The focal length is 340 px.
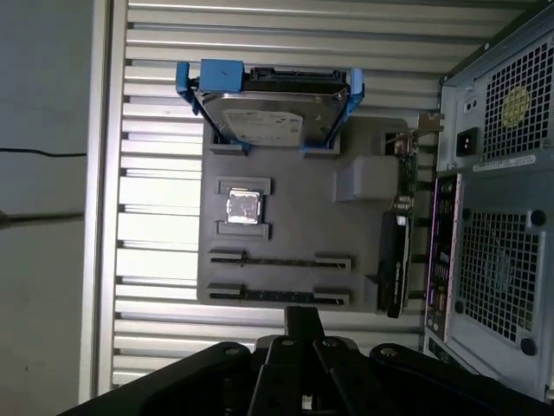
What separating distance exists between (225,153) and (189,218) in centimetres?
8.2

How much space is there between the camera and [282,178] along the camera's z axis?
361 millimetres

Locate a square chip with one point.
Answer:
(242, 209)

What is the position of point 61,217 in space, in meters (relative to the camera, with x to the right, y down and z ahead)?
(-0.398, 0.009, 0.626)

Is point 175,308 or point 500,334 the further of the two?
point 175,308

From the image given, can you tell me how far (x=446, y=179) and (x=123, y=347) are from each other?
0.384 meters

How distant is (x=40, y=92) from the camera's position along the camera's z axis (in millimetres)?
1190

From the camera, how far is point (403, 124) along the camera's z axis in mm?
363

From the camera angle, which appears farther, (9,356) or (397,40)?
(9,356)

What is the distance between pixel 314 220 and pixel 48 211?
3.906ft

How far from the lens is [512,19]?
0.363 metres

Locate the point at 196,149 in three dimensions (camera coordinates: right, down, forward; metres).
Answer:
(-0.088, -0.067, 0.369)

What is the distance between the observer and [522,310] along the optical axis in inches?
8.79

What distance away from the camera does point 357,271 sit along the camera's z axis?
14.23 inches

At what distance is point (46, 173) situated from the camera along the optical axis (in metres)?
1.191

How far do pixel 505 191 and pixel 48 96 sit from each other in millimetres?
1409

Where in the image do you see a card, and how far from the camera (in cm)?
(393, 261), 29.1 cm

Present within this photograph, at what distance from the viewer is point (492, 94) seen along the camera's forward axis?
11.58 inches
